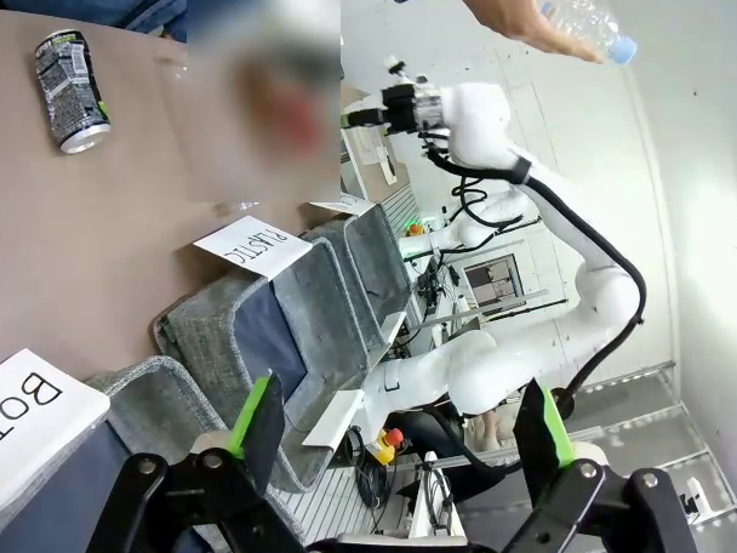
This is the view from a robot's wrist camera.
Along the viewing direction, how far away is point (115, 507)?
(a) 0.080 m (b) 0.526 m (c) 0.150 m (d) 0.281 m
(a) 0.080 m
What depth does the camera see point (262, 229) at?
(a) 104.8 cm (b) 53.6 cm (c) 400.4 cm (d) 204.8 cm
(b) 53.6 cm
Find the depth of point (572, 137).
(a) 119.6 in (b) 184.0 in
(a) 119.6 in
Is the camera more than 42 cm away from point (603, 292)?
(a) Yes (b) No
(a) Yes
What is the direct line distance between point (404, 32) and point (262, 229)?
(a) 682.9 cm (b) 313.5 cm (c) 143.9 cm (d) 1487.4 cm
(b) 313.5 cm
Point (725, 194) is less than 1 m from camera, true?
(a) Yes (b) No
(b) No
